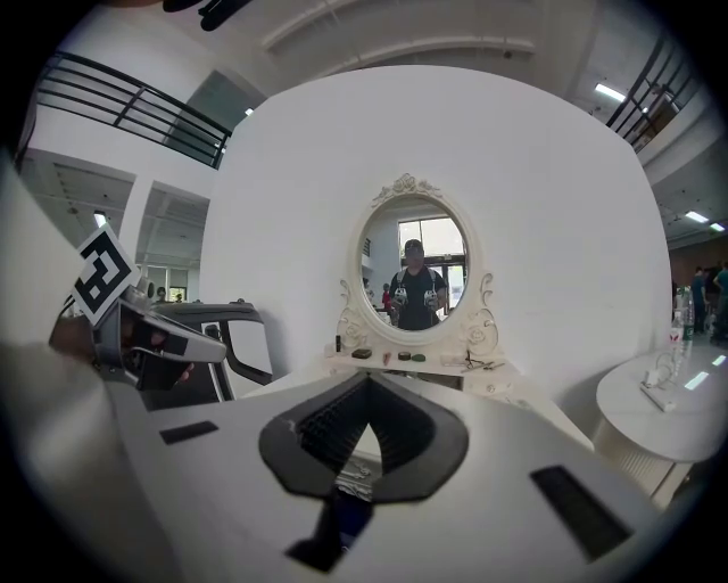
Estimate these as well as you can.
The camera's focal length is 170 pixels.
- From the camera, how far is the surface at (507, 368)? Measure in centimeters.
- It's roughly 45.4 centimetres from the lens.
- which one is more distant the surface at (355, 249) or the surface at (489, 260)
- I'd go with the surface at (355, 249).
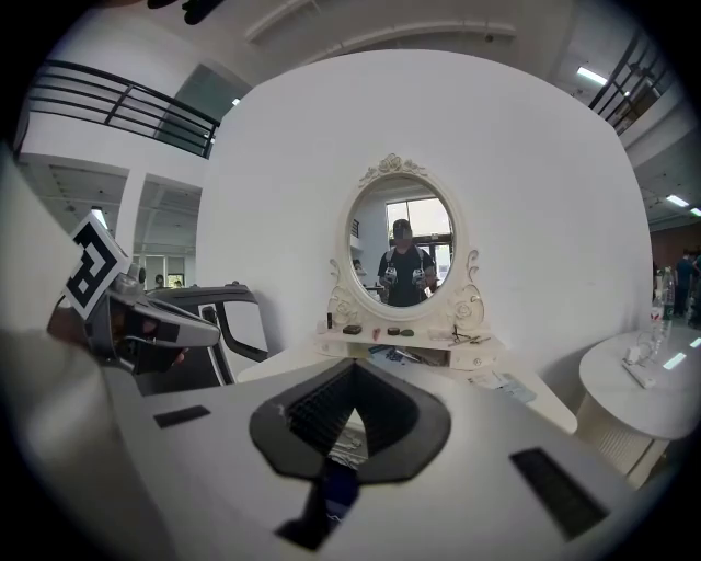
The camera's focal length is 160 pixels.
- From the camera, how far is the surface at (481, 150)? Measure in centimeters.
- It's roughly 49.1 centimetres from the lens.
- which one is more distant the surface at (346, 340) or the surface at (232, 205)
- I'd go with the surface at (232, 205).
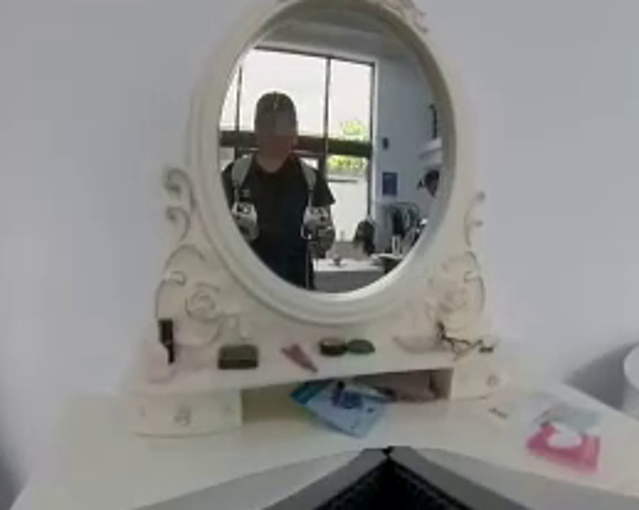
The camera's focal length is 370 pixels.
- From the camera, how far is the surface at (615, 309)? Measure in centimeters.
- It's roughly 90.9 centimetres from the lens.
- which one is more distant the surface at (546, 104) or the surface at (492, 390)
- I'd go with the surface at (546, 104).
